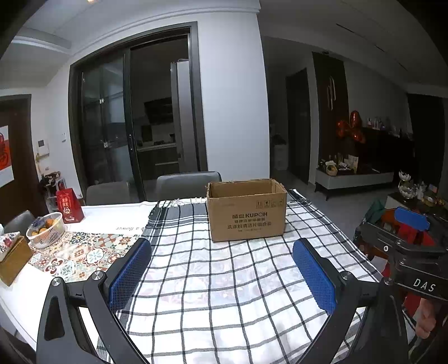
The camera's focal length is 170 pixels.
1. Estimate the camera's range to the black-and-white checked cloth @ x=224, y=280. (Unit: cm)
38.2 cm
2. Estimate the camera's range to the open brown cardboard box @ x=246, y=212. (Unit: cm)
48.7 cm
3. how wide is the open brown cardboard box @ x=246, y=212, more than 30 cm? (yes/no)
No
